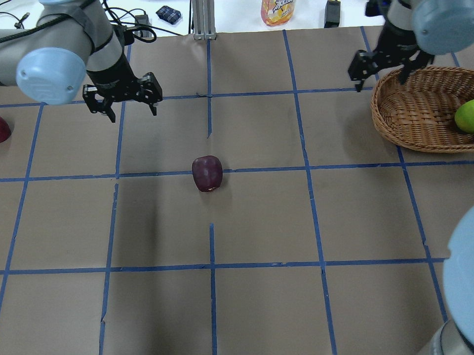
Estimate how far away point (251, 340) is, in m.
0.72
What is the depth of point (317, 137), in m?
0.91
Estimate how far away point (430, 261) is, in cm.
76.9
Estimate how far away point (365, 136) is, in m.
0.90
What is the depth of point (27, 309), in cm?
76.9
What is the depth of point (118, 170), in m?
0.90
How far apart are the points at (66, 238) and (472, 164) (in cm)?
101.5
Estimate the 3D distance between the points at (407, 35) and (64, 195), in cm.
81.3
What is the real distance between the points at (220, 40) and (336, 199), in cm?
58.8
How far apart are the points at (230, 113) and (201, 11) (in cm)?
30.4
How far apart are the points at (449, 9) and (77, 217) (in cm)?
81.1
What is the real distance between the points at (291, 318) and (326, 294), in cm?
9.2
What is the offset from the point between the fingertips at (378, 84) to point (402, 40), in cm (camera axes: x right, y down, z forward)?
-3.5, -3.6, -14.8
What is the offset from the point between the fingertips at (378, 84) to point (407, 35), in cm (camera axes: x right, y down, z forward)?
-2.8, -4.4, -15.2
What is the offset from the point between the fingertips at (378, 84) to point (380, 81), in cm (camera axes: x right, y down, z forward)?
7.8, -4.6, 14.3
